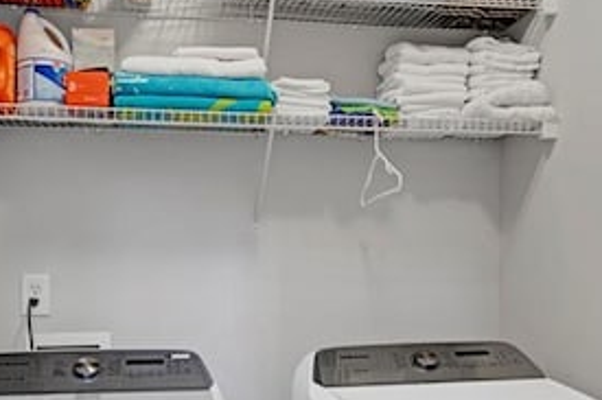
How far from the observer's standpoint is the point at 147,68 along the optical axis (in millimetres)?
1784

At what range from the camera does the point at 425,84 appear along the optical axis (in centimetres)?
209

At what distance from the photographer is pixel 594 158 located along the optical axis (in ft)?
6.36

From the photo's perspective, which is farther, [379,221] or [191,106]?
[379,221]

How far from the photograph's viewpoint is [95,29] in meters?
1.98

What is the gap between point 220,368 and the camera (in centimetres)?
213

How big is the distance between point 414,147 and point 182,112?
2.91 feet

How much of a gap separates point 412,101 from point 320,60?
0.37m

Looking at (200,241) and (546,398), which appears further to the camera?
(200,241)

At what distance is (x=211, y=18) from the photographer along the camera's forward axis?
2.17 metres

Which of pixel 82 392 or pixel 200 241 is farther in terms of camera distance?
pixel 200 241

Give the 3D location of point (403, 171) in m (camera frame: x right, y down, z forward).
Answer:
(0.33, -0.09, 2.33)

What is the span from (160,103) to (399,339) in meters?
1.13

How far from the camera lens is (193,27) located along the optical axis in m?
2.17

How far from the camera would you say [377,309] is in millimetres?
2278

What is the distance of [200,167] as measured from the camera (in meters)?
2.14

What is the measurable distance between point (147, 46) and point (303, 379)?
3.74 ft

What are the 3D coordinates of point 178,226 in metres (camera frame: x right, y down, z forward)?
(-0.40, 0.09, 2.11)

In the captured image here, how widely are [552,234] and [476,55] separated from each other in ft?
1.91

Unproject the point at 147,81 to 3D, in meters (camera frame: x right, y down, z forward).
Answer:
(-0.41, -0.31, 1.77)

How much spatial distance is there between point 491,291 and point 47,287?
1.49m
